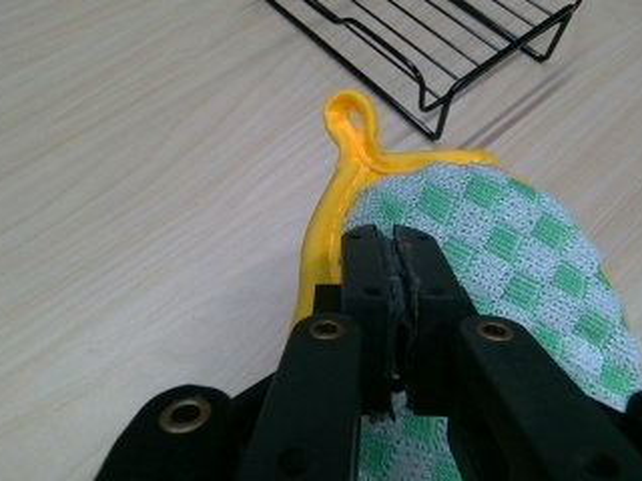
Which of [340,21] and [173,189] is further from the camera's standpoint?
[340,21]

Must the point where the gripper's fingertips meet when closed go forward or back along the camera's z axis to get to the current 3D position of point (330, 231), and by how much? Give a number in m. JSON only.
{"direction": "forward", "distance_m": 0.022}

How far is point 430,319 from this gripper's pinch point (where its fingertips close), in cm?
3.5

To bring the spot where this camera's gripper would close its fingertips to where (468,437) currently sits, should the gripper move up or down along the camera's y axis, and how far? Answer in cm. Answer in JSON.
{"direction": "down", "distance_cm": 2.6}

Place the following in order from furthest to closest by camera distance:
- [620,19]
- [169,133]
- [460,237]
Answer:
[620,19], [169,133], [460,237]

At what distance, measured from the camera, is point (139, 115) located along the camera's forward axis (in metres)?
0.287

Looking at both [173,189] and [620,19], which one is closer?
[173,189]

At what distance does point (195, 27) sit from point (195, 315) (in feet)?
0.712

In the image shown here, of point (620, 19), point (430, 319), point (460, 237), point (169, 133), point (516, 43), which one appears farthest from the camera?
point (620, 19)

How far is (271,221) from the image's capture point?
0.248m

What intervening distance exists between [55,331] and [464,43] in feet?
1.013

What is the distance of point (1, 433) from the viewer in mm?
208

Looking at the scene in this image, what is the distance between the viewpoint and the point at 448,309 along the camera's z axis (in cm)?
7.8

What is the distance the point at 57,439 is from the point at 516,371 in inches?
8.63

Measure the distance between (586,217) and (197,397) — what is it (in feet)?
0.808

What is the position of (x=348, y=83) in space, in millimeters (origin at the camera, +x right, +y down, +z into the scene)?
(18, -105, 290)

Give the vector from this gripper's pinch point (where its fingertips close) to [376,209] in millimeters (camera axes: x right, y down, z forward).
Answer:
(1, -17, 23)

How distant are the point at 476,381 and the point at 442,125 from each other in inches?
8.63

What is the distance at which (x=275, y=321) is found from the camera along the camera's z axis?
22.3 centimetres

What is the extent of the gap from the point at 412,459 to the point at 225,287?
0.520ft

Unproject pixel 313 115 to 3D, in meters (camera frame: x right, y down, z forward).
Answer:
(-0.004, -0.080, 0.280)

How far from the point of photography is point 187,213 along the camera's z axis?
0.254m

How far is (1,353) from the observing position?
224 millimetres

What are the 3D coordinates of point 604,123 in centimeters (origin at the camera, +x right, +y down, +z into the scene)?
(18.1, -7.5, 26.6)

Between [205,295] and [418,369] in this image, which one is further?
[205,295]

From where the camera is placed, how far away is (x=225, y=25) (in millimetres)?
320

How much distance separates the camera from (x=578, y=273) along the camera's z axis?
0.125m
